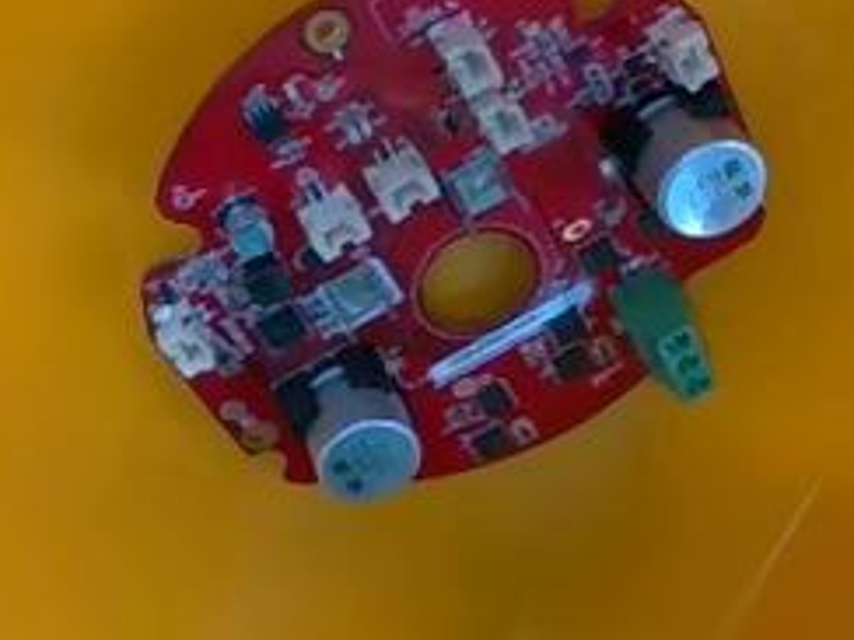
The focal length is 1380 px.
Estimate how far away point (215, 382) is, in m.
0.210
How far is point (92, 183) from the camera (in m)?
0.207
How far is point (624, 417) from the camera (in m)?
0.233
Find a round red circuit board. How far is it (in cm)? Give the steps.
Position in the image: (456, 215)
Endpoints: (143, 310), (740, 120)
Apparent span = √((740 − 143)² + (310 − 120)²) = 627 px
Actual span ≈ 8.9 cm
Distance from the camera = focal length × actual span / apparent span = 1380 × 8.9 / 627 = 19.6 cm
